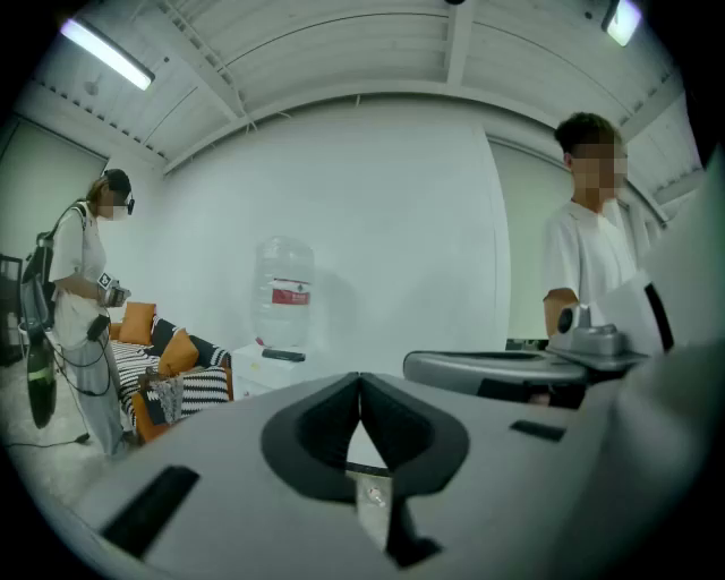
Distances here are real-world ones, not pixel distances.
(1) Judging from the image, how far is pixel <515, 258> from pixel <421, 214>? Tell me briefly.
Solution: 63.5 centimetres
(2) Give the depth of pixel <515, 258> relative to the camera. Answer in a sentence.
Solution: Its depth is about 80.1 centimetres.
(3) Assess if pixel <421, 214> is at a larger distance from the camera than pixel <454, 369>.
Solution: Yes
(4) Camera distance of pixel <466, 304>? Tell me briefly.
Solution: Estimated at 77.1 centimetres.
(5) If I'm looking through this camera, how far away is pixel <282, 354>? Tell me briefly.
Solution: Approximately 61.9 centimetres.
(6) Give me the depth of pixel <450, 167>. Tell me briefly.
Solution: Looks like 83.2 centimetres.
